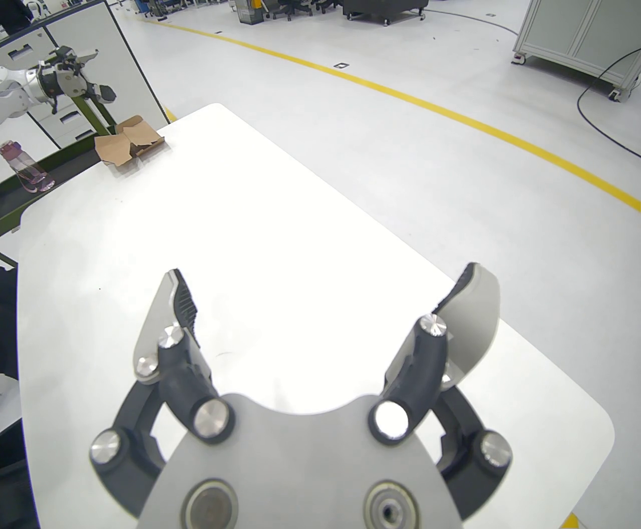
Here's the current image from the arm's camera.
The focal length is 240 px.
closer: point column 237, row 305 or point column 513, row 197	Point column 237, row 305
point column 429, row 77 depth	180.0 cm
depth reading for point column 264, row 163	49.6 cm
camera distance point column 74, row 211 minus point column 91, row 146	-41.9 cm
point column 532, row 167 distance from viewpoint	126.0 cm
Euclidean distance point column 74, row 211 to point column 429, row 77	231.7 cm
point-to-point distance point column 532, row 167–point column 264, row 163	155.2 cm
